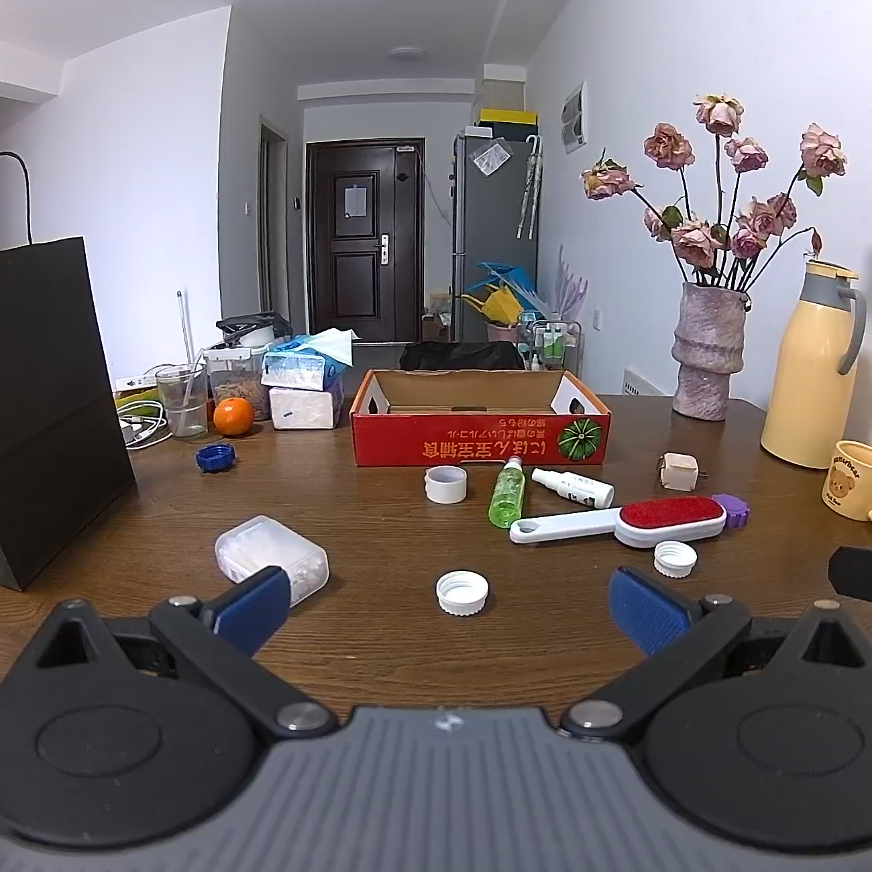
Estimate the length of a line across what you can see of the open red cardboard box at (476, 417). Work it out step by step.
Actual size ≈ 33.2 cm
Opposite edges: (351, 418), (613, 417)
Apparent size = √((613 - 351)² + (418 - 417)²) = 262 px
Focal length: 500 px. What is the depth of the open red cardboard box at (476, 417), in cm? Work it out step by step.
Distance from the camera = focal length · actual size / apparent size = 500 · 33.2 / 262 = 63.4 cm
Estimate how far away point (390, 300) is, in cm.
493.4
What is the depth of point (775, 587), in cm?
39.4
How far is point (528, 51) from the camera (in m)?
2.83
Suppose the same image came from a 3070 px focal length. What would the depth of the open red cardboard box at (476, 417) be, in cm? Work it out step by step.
Distance from the camera = focal length · actual size / apparent size = 3070 · 33.2 / 262 = 389.0 cm
